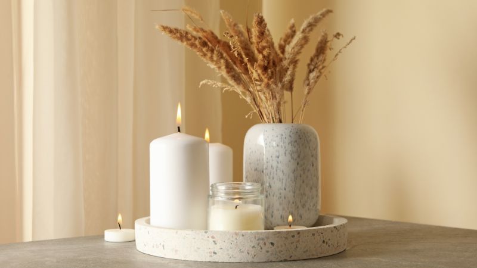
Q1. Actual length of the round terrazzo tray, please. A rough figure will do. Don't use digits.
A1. two hundred forty-three millimetres

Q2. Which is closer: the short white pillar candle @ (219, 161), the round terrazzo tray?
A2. the round terrazzo tray

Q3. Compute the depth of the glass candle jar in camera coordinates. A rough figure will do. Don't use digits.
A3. one thousand one hundred forty-nine millimetres

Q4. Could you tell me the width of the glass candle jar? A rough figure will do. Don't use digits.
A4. sixty-six millimetres

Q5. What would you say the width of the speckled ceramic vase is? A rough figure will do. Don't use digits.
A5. ninety-six millimetres

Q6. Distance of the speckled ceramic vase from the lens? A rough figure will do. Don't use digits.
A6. one thousand two hundred three millimetres

